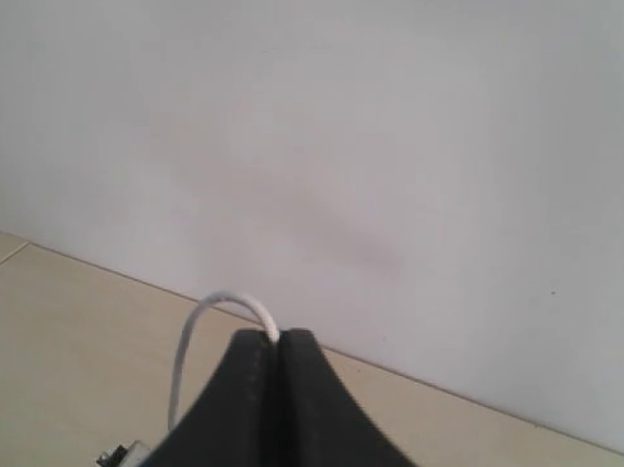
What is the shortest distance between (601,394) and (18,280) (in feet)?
2.509

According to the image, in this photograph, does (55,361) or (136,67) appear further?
(55,361)

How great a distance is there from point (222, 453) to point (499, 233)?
1.593ft

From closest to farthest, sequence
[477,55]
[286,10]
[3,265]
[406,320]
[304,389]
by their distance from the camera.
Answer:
1. [304,389]
2. [477,55]
3. [286,10]
4. [406,320]
5. [3,265]

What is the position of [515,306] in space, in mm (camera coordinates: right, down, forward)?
(177, 63, 570)

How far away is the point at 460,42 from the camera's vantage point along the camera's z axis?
1.485ft

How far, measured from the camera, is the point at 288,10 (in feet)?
1.661

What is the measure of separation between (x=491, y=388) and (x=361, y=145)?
282 mm

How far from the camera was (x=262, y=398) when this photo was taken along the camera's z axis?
9.4cm

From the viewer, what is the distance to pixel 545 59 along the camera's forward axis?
432 millimetres

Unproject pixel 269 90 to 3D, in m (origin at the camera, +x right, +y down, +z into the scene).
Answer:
(-0.038, -0.130, 0.564)

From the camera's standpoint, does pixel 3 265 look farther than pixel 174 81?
Yes

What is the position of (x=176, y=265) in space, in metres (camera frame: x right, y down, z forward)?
(-0.177, 0.042, 0.817)

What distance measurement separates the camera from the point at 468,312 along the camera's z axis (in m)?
0.603

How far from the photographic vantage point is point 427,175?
1.753ft

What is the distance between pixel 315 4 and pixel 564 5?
0.592ft

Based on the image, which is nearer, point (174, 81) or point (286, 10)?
point (286, 10)

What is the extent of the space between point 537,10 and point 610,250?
0.624ft

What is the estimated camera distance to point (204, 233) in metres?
0.743

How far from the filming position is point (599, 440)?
61.5 cm

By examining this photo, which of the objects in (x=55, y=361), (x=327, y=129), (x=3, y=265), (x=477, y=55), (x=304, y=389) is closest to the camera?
(x=304, y=389)

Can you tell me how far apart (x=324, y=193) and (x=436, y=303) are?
14.9 centimetres

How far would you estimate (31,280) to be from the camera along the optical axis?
0.913 m
